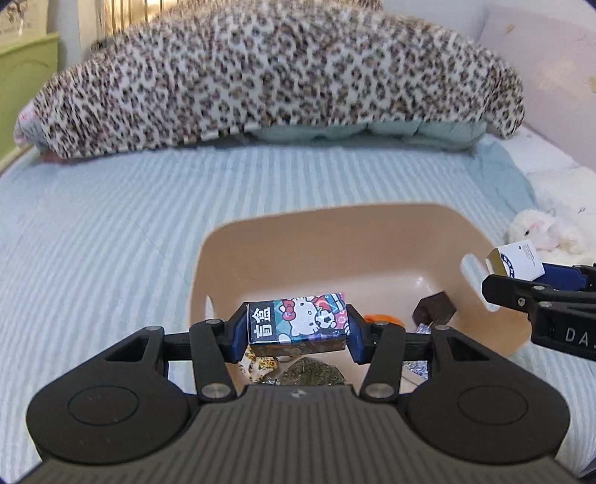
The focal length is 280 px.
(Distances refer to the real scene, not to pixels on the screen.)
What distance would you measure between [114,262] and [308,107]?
0.48 metres

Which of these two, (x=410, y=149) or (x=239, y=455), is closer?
(x=239, y=455)

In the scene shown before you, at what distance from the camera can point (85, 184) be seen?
48.3cm

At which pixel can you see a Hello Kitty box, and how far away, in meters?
(298, 321), 0.120 meters

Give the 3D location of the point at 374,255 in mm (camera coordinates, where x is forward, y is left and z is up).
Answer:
(326, -90, -15)

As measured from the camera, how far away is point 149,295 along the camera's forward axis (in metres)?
0.30

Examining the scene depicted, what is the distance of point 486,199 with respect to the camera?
517 millimetres

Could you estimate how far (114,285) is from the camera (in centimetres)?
30.8

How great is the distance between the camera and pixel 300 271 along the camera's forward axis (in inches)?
12.49

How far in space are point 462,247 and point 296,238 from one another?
194mm

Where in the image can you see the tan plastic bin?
[335,238]

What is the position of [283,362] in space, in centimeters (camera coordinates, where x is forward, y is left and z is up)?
(26.0, 1.6, -12.0)

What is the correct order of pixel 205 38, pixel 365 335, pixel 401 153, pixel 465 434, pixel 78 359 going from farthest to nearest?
pixel 401 153
pixel 205 38
pixel 78 359
pixel 365 335
pixel 465 434

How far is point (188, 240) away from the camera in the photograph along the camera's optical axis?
379 millimetres

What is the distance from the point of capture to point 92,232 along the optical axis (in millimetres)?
374

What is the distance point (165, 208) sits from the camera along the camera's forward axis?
43.2 cm

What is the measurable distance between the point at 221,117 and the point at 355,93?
296 millimetres

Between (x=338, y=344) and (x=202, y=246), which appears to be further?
(x=202, y=246)

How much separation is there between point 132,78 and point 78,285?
1.619ft
